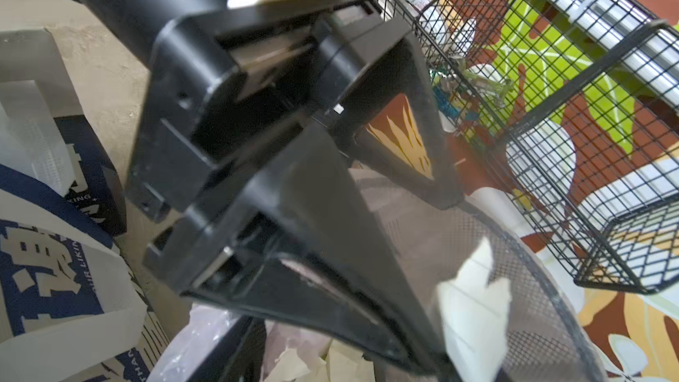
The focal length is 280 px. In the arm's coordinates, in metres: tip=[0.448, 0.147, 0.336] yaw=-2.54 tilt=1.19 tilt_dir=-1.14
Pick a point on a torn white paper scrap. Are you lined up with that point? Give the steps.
Torn white paper scrap: at (474, 327)
Going straight down, the gripper lands at: (347, 320)
Offset right in the picture: about 0.022 m
Offset up in the picture: about -0.005 m
Picture right, in the arm's axes = (cos(yaw), sin(yaw)) = (cos(-2.54), sin(-2.54)) = (-0.824, -0.566)
Picture up, in the arm's axes = (-sin(yaw), cos(yaw)) = (0.566, -0.824)
Move = offset right * picture right + offset up * picture up = 0.022 * (-0.824, -0.566) + (-0.005) * (0.566, -0.824) = (-0.021, -0.008) m
New position = tip + move = (0.448, 0.147) + (-0.021, -0.008) = (0.427, 0.139) m
Length of the move = sqrt((-0.021)^2 + (-0.008)^2) = 0.022 m
Lined up (within 0.02 m)? 0.022 >= 0.02, so no
